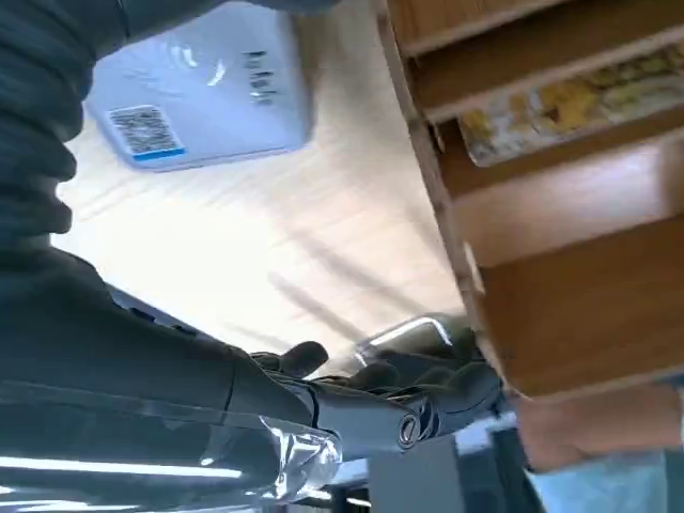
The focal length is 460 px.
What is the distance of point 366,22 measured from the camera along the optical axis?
0.175m

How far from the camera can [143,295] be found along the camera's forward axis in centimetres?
32.9

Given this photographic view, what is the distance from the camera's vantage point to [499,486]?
2.745 m

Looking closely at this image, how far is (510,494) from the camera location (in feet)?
8.866

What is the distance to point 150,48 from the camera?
161 mm

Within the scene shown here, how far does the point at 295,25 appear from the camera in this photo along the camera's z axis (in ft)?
0.565

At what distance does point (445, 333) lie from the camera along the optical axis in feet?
1.406
